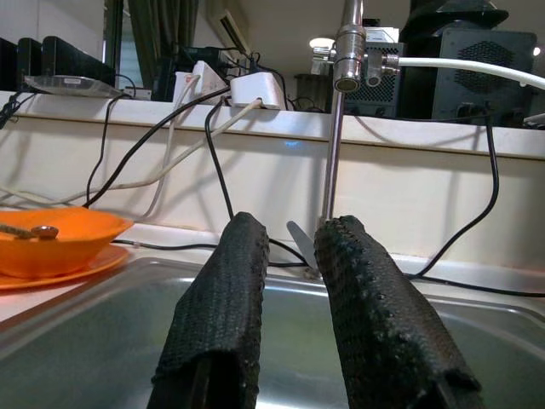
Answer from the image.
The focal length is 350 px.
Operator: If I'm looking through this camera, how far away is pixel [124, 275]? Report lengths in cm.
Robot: 43.6 centimetres
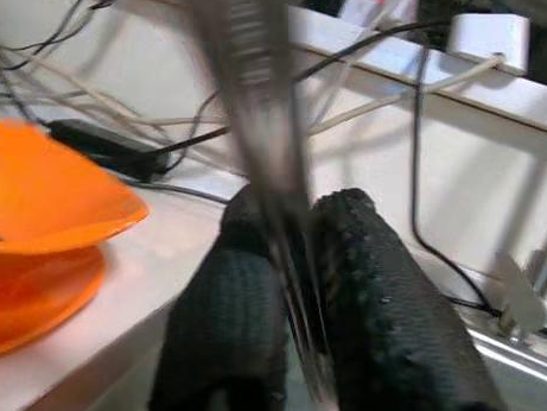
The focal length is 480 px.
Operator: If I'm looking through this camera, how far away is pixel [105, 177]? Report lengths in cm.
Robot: 30.4 centimetres
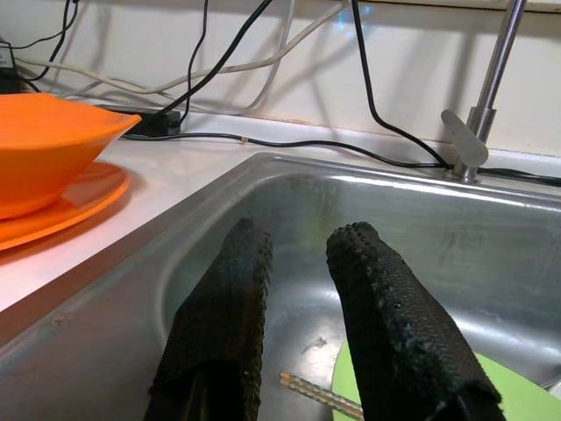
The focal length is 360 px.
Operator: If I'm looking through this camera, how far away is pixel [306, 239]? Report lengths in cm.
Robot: 42.3 centimetres
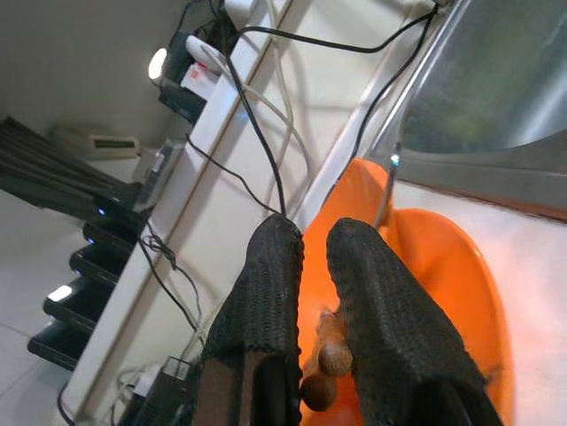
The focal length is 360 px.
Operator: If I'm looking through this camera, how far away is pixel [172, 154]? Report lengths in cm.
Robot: 51.4 centimetres
